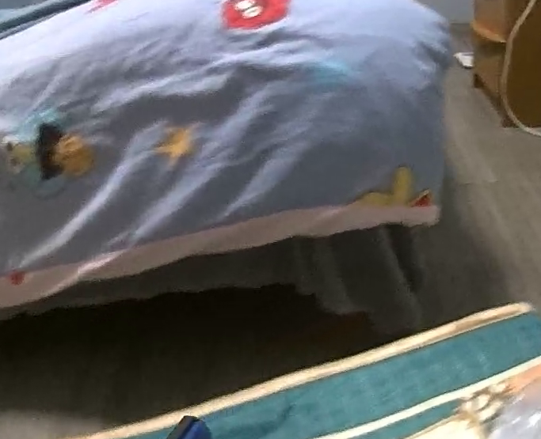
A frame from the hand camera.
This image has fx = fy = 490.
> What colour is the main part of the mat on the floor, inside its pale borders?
Teal green
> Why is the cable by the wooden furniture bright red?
The cable by the wooden furniture isn't red; it's a pale, whitish colour.
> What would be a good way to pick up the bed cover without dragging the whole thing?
Pinch a loose edge and lift gently
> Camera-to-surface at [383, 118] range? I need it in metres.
0.437 metres.
